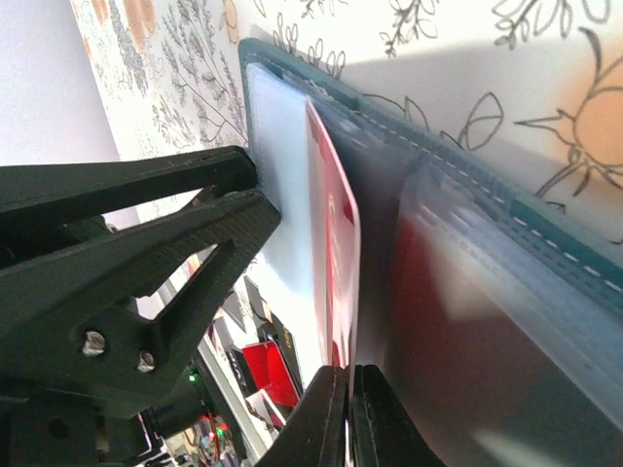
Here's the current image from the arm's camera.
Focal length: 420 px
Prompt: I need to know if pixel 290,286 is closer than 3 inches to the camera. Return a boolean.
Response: False

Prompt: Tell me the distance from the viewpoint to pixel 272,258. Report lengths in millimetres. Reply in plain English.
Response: From where the picture was taken, pixel 272,258 is about 172 millimetres away.

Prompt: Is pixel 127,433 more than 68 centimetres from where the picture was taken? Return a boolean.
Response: False

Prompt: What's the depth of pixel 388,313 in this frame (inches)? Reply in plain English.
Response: The z-distance from the camera to pixel 388,313 is 3.8 inches.

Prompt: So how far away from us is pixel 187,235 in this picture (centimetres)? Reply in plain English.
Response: Looking through the camera, pixel 187,235 is about 11.9 centimetres away.

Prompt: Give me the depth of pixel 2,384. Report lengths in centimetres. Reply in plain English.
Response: Pixel 2,384 lies at roughly 10.8 centimetres from the camera.

